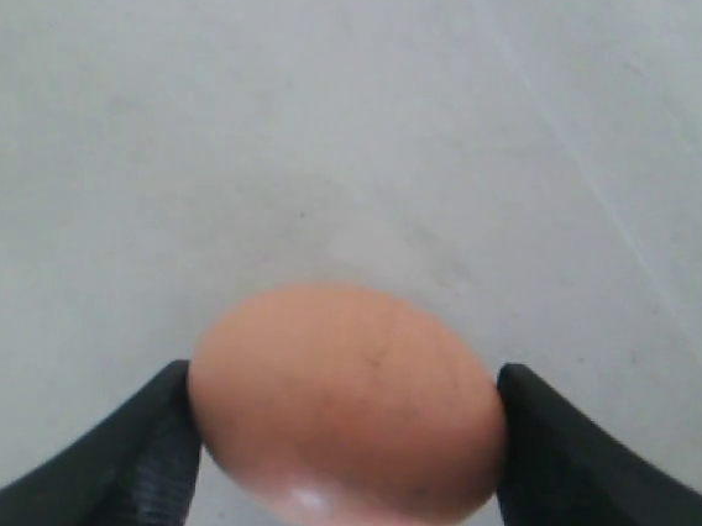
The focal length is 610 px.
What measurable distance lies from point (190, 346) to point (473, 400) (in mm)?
73

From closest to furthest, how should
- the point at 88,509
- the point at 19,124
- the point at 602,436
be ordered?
the point at 88,509
the point at 602,436
the point at 19,124

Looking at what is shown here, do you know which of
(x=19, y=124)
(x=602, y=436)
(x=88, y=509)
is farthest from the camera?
(x=19, y=124)

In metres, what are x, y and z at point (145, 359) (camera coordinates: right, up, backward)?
(-0.048, -0.023, -0.144)

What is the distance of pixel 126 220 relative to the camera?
0.14 metres

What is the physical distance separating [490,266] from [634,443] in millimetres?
58

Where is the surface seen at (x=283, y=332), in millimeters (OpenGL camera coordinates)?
(-11, -12, -101)

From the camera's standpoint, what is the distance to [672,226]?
153 mm

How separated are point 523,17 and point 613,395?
0.314ft

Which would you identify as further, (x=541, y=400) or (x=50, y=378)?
(x=50, y=378)

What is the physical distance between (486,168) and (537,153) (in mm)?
13

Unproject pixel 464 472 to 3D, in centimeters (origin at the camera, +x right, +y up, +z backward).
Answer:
(1.8, -3.3, -9.8)

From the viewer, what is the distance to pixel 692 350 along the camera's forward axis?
155 mm

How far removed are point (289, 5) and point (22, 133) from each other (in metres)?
0.07

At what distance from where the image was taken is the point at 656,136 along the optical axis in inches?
5.96

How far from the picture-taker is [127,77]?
5.54 inches

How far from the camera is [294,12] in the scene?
14.3 cm

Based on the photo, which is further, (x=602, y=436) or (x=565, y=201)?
(x=565, y=201)

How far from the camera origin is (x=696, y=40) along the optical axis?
0.15 meters

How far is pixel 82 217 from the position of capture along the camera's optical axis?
141 mm

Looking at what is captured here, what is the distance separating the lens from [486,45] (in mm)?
147

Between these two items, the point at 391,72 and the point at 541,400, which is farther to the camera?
the point at 391,72

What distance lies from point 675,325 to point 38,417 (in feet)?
0.51
